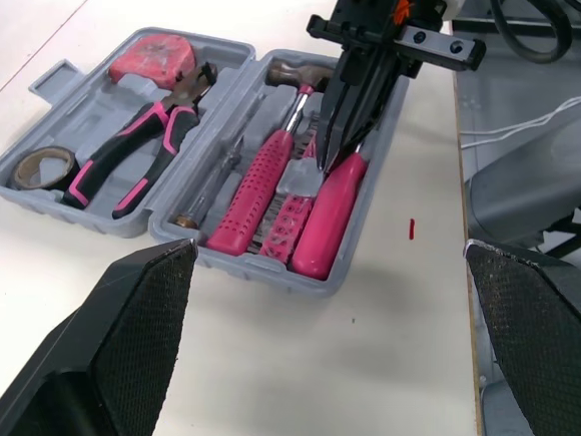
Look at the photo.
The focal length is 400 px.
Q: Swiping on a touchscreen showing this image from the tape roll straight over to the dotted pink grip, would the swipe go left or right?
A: right
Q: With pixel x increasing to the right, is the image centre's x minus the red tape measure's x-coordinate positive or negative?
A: positive
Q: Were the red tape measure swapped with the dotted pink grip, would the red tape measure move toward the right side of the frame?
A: yes
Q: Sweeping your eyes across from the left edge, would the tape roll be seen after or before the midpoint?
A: before
